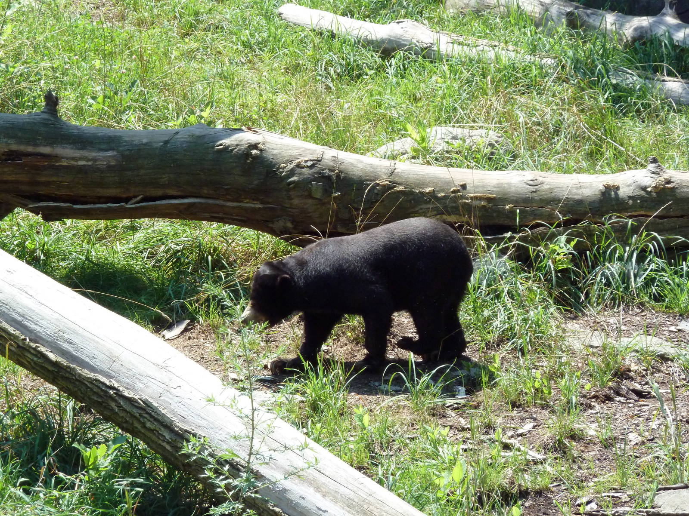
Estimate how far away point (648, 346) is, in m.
16.886
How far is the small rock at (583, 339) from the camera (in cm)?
1706.5
